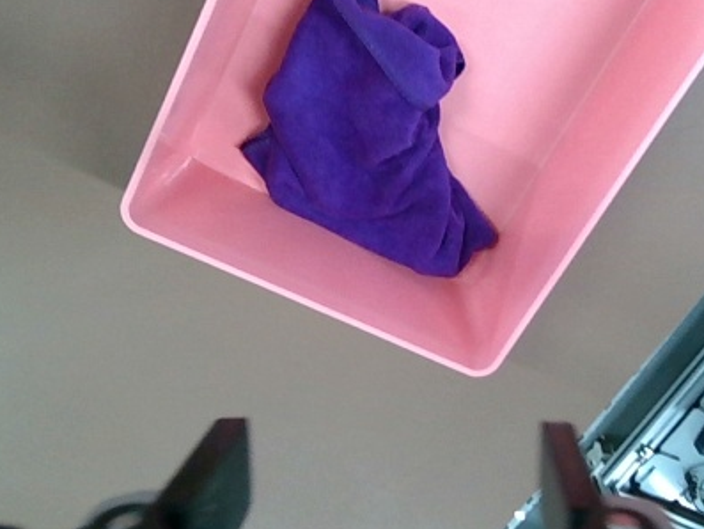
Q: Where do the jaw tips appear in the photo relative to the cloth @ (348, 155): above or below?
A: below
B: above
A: A
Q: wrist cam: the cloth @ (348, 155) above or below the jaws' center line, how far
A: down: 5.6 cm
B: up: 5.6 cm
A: B
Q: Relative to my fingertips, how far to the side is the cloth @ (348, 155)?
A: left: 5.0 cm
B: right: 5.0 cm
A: A
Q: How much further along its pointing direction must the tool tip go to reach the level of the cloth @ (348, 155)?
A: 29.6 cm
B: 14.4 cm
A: A
